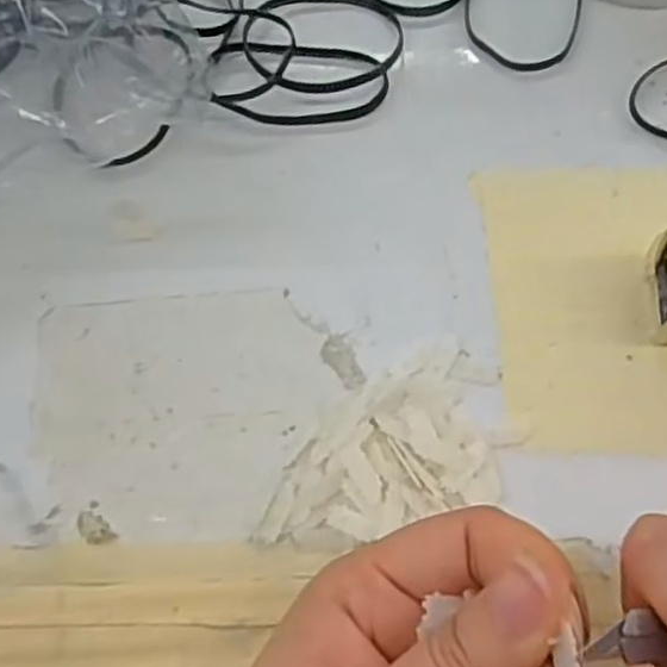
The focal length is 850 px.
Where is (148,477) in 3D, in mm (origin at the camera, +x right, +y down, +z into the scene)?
(-62, 48, 294)

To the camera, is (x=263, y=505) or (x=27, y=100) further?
(x=27, y=100)

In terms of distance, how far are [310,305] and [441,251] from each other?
0.052 metres

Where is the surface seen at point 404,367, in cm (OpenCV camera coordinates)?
(2.4, 1.2, 29.3)

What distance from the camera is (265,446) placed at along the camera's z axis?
0.960ft

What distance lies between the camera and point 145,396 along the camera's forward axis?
0.304 metres

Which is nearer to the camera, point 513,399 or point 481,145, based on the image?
point 513,399

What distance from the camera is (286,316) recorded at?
1.013 ft

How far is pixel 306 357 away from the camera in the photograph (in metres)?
0.302

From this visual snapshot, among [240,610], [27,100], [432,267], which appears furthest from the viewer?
[27,100]

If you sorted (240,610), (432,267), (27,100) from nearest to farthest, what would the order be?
(240,610) → (432,267) → (27,100)

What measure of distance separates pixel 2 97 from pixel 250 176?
0.107m

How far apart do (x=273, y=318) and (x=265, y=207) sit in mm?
45

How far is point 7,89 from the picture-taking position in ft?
1.145

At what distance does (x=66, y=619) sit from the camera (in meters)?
0.272

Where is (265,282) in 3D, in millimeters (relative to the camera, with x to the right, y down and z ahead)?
(-25, -19, 314)

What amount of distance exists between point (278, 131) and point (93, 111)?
0.075 m

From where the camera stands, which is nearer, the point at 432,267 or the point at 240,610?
the point at 240,610

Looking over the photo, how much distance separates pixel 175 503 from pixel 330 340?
0.075m

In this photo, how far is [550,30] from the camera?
1.105 ft

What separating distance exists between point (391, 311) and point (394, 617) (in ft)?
0.413

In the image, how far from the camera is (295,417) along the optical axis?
0.295 metres

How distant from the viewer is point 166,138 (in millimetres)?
338
